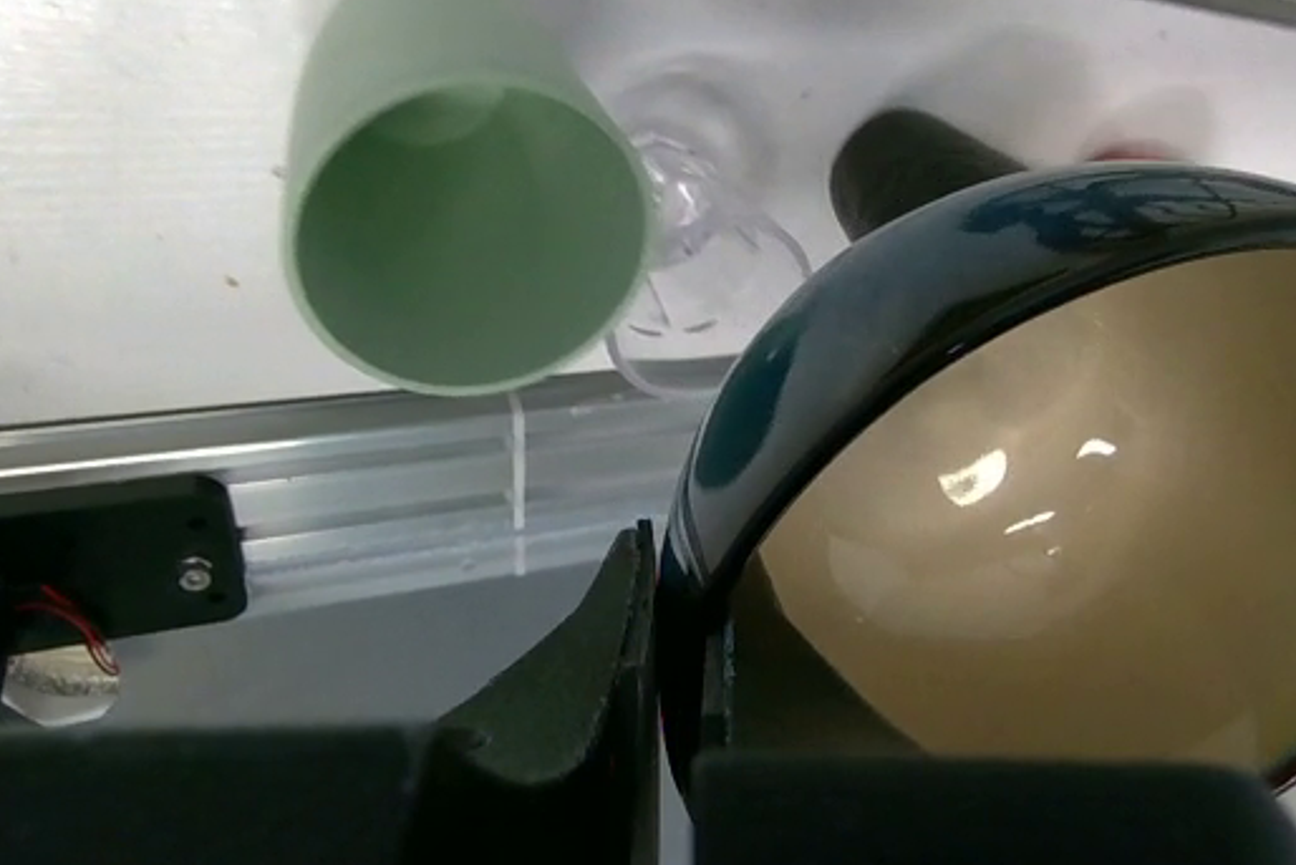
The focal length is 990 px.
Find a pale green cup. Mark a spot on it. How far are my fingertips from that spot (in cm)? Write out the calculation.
Where the fingertips would meet: pixel (698, 547), depth: about 14.9 cm
Pale green cup: pixel (470, 203), depth: about 27.2 cm
Ahead = object depth - fingertip depth = 27.2 - 14.9 = 12.3 cm
Right of the fingertips: about -6.8 cm
Down from the fingertips: about -8.0 cm
Total distance = sqrt(ahead^2 + right^2 + down^2) = sqrt(12.3^2 + (-6.8)^2 + (-8.0)^2) = 16.2 cm
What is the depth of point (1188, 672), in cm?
17.5
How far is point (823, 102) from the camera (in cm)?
33.7
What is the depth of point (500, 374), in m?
0.235
